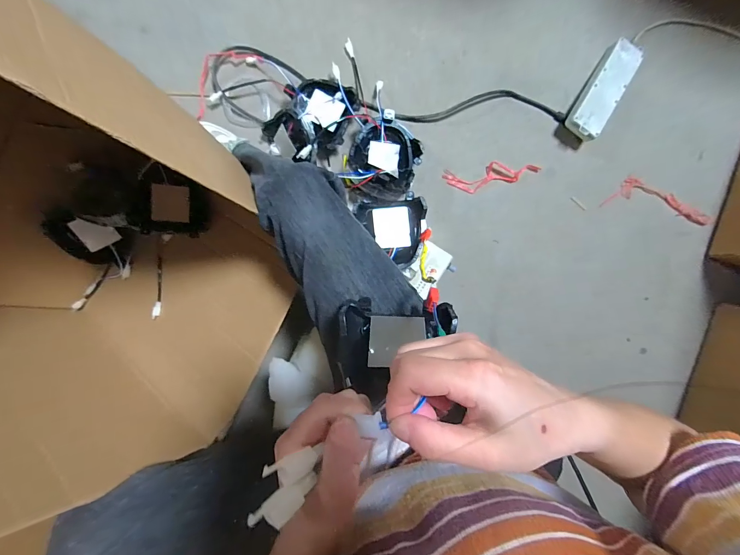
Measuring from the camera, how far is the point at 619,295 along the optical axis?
89.0cm

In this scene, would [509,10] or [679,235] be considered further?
[679,235]

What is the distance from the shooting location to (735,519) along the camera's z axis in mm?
178

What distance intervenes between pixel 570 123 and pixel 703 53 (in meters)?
0.386

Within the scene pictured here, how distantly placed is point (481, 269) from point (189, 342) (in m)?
0.699

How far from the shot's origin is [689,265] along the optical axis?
0.883 metres

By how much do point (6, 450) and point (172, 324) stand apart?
1.026 feet

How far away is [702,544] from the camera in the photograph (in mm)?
184

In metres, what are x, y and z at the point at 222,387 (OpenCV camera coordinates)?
(-0.294, 0.220, 0.657)

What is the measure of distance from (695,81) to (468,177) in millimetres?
604

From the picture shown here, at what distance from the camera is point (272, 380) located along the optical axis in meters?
0.570

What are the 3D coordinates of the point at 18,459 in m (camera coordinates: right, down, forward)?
(-0.470, 0.244, 0.440)

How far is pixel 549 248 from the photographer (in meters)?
0.847

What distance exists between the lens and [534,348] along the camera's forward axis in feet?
2.813

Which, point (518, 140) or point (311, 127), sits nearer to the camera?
point (311, 127)

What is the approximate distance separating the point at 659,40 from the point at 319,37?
85.8cm

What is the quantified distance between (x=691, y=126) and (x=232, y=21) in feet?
3.737

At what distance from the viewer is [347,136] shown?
0.756 m

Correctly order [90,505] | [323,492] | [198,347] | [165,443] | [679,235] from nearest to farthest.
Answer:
[323,492]
[90,505]
[165,443]
[198,347]
[679,235]

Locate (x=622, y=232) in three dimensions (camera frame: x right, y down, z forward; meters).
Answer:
(0.662, -0.118, 0.863)

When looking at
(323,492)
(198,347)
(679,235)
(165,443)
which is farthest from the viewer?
(679,235)

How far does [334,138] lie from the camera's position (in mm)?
728
